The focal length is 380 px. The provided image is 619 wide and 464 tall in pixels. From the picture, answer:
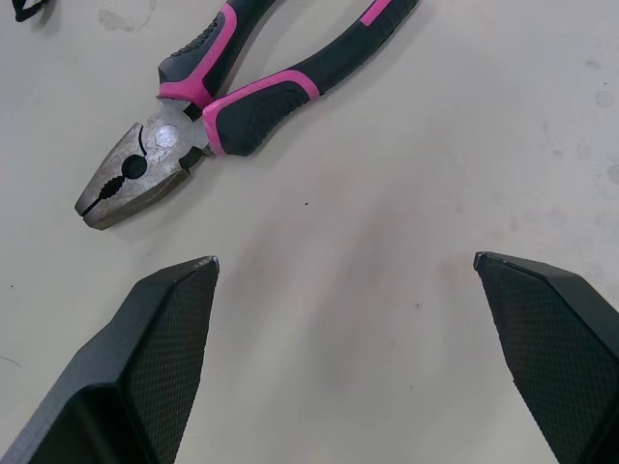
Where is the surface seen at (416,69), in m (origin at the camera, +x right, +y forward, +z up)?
(0.040, 0.143, 0.062)

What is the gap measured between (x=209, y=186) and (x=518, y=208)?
0.113m

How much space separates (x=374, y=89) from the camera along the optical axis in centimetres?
14.3

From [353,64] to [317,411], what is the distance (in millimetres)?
123

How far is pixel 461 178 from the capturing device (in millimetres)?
136

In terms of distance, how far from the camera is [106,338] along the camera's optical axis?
0.060 metres

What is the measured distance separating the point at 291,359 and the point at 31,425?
86mm

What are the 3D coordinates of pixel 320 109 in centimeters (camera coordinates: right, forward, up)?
(0.4, 14.4, 4.7)

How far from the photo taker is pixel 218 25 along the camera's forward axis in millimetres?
140

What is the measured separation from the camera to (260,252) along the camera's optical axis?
0.138 meters

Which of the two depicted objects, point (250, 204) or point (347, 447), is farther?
point (250, 204)

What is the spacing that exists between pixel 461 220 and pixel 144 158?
0.116 m

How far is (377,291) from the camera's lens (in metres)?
0.132

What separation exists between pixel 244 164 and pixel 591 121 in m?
0.128

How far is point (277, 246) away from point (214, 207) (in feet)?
0.093

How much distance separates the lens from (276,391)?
0.128m

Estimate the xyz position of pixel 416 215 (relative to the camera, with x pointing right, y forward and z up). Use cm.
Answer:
(3.8, 13.5, 0.6)

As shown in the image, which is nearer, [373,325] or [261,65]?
[373,325]

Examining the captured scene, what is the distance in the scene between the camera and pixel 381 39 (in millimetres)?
139

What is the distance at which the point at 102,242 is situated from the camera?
0.475 ft
